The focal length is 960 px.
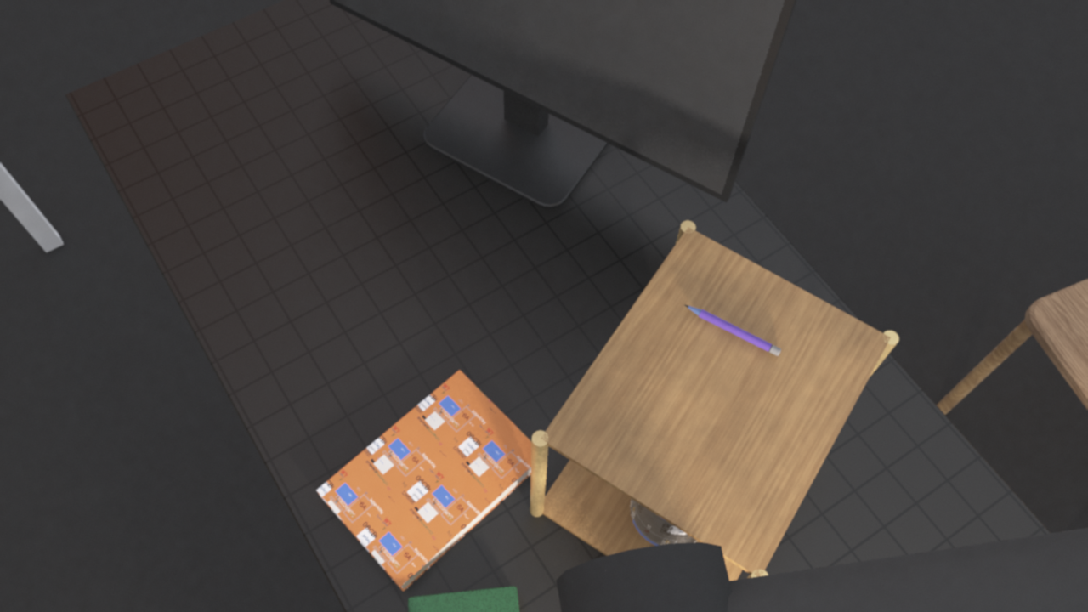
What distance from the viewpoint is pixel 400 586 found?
39.16 inches

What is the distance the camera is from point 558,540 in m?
1.046

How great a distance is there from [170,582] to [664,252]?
1.303 metres

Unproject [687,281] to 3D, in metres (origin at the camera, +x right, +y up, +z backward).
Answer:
(0.140, 0.024, -0.933)

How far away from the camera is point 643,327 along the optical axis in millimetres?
908

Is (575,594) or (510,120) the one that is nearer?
(575,594)

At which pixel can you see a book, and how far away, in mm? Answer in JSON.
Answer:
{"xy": [429, 478], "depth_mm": 1049}

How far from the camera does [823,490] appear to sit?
42.47 inches

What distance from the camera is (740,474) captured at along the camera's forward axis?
0.843 m

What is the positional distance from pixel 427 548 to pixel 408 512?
0.045m

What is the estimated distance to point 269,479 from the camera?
2023 millimetres

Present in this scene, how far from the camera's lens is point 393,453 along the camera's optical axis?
41.78 inches

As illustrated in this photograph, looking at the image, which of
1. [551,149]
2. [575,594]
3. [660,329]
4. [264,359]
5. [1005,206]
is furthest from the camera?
[1005,206]

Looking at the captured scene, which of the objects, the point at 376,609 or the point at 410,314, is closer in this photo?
the point at 376,609

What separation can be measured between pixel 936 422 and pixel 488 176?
0.630m

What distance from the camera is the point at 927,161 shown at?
244.4cm

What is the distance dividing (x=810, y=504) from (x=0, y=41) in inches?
98.11

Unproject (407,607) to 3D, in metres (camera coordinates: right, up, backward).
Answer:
(-0.144, -0.319, -1.010)
